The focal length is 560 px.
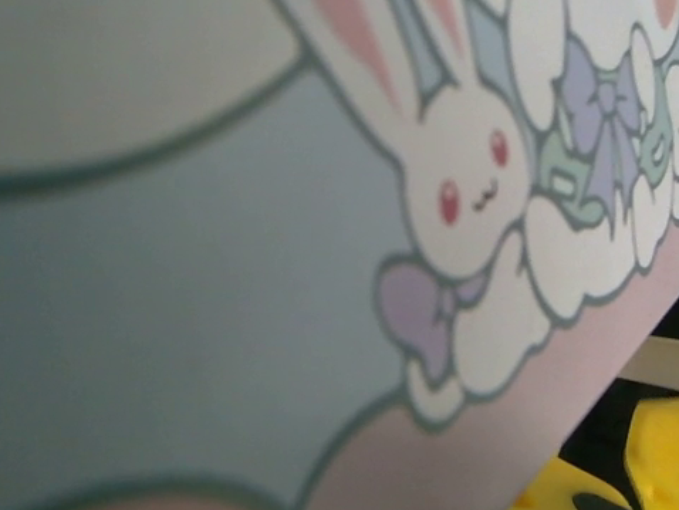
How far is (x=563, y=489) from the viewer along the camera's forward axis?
0.210ft

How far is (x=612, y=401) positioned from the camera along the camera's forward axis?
0.208 metres

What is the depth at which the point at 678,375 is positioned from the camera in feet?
0.680

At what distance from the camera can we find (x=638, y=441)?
131 mm
